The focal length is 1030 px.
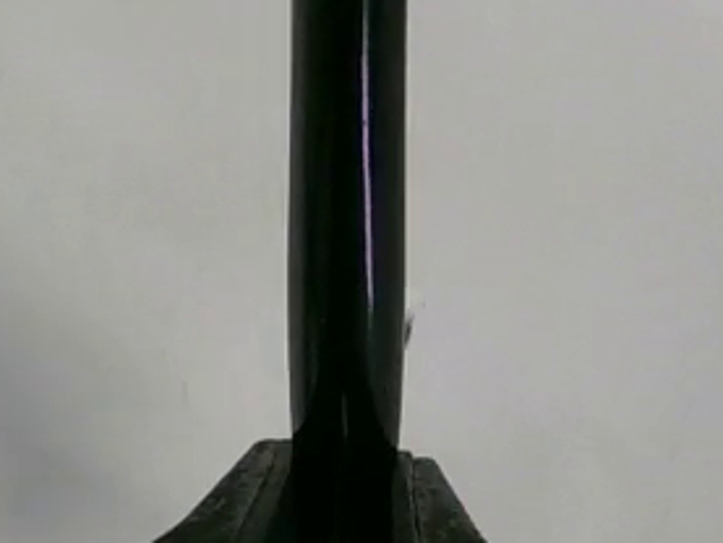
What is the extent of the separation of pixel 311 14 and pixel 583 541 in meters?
0.504

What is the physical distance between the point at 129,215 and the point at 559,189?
23.3 cm

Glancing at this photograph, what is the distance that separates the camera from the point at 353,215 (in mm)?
119

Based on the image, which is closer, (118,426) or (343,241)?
(343,241)

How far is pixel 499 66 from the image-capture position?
47.9 cm

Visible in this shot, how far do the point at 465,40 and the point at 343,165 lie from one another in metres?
0.362

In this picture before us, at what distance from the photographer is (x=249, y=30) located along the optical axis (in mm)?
394

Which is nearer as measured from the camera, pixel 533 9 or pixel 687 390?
pixel 533 9

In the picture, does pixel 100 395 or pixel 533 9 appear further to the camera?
pixel 533 9

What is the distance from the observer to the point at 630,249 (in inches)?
21.94

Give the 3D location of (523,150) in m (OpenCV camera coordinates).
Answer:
(0.078, -0.057, 0.496)

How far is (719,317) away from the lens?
0.622 m

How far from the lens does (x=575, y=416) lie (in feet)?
1.789

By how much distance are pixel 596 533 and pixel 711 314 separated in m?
0.153

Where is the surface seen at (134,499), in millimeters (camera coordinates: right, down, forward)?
(-86, 87, 384)

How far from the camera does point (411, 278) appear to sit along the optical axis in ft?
1.509

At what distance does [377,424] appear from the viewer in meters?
0.127
